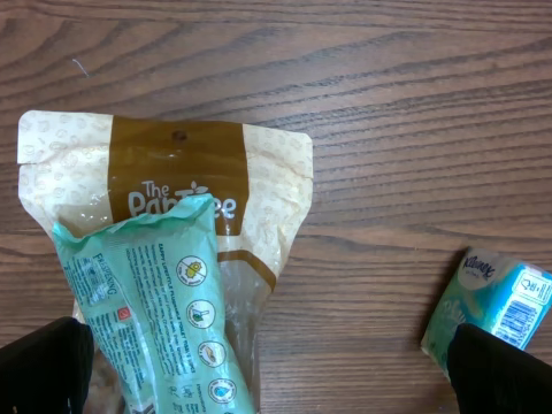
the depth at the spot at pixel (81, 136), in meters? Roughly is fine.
Looks like 0.18 m.

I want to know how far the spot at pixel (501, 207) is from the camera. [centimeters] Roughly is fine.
About 24 cm.

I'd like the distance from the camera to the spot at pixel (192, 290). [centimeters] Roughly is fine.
Around 16 cm.

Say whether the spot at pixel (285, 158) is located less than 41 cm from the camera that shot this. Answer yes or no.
Yes

